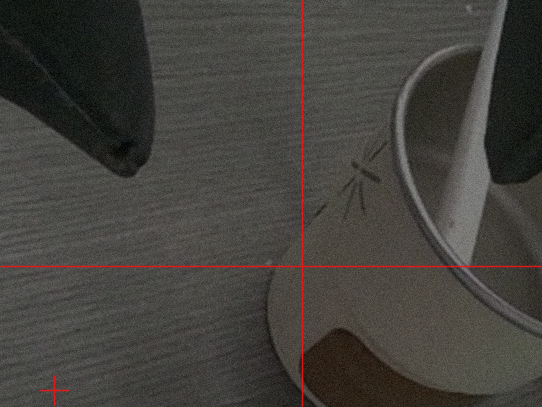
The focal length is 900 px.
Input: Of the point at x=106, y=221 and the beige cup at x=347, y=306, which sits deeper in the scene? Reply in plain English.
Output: The point at x=106, y=221 is the more distant one.
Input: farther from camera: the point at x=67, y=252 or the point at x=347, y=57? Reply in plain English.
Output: My answer is the point at x=347, y=57.
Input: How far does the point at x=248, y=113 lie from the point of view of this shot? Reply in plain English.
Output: 11.2 inches, roughly.
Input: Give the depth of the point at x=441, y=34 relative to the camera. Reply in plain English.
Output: 13.6 inches, roughly.
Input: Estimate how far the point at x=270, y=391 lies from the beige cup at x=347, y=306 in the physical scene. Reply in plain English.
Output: Estimated: 1.7 inches.
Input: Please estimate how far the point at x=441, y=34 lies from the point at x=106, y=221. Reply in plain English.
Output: About 6.5 inches apart.
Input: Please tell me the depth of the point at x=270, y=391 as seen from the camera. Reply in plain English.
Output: 9.4 inches.
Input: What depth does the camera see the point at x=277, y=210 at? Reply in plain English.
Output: Depth: 10.6 inches.
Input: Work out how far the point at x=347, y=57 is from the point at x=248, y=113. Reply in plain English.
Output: 2.1 inches
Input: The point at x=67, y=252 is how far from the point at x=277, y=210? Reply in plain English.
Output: Roughly 2.6 inches.
